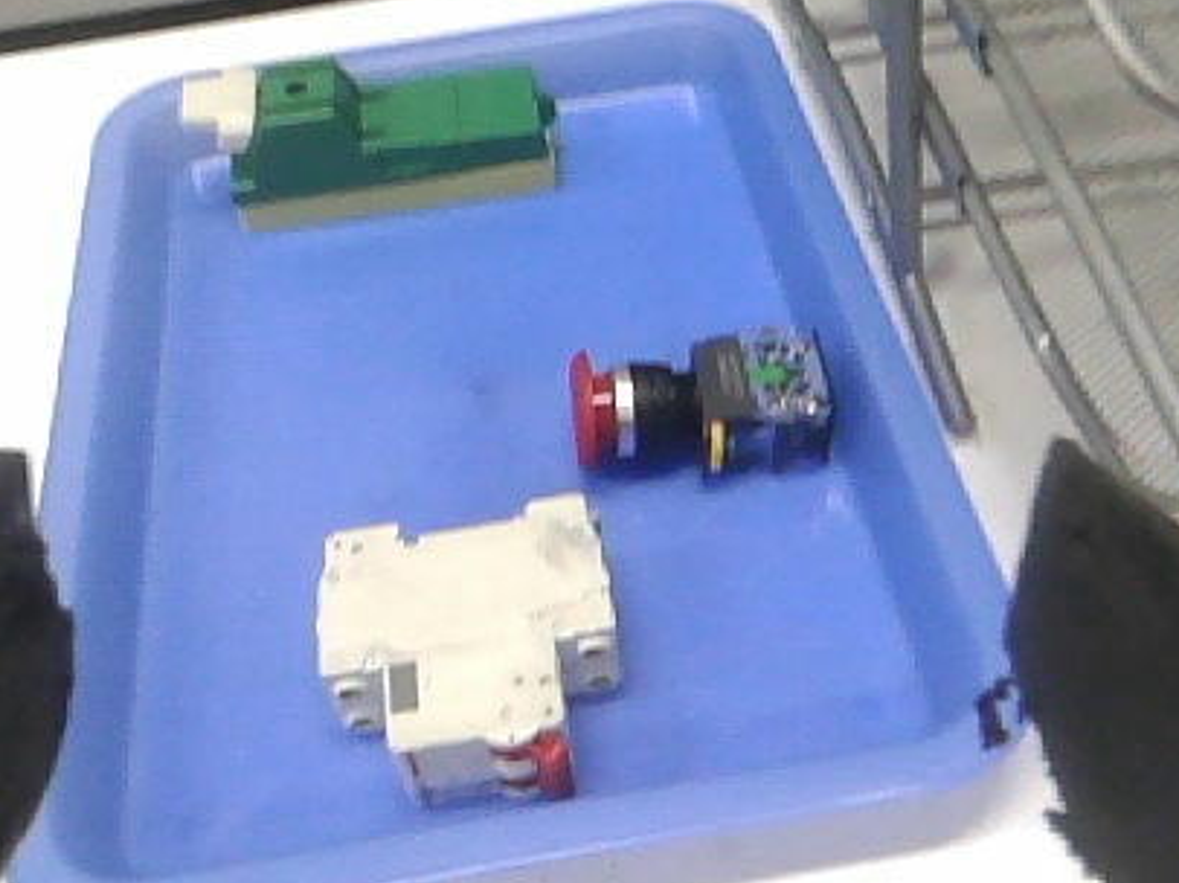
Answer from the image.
**From this photo, how wide is the white breaker at (460, 637)?
A) 7 cm
B) 14 cm**
A)

